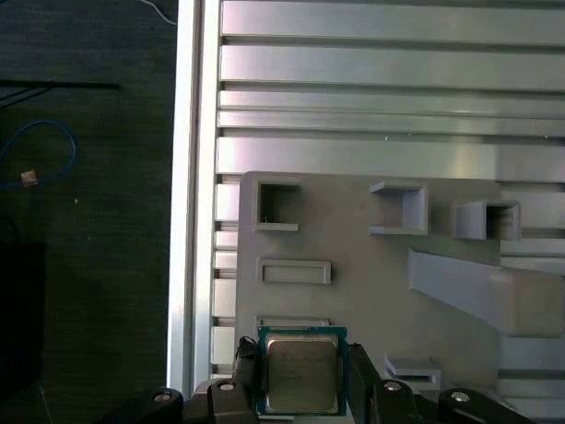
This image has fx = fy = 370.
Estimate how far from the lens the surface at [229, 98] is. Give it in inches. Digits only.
12.2

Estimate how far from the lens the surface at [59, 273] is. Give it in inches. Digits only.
44.1

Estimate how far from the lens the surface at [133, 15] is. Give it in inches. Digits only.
45.5

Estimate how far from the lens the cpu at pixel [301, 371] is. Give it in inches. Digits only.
5.7

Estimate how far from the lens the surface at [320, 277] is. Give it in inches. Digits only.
11.4

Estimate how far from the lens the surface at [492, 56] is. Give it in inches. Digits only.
12.3

